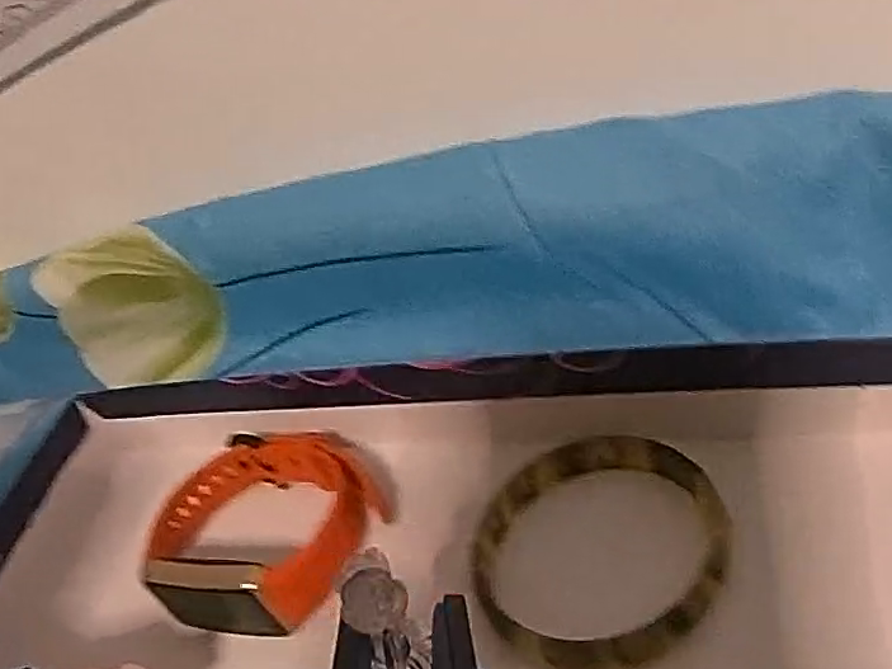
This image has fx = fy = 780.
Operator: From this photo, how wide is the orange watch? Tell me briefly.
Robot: Just about 6.8 centimeters.
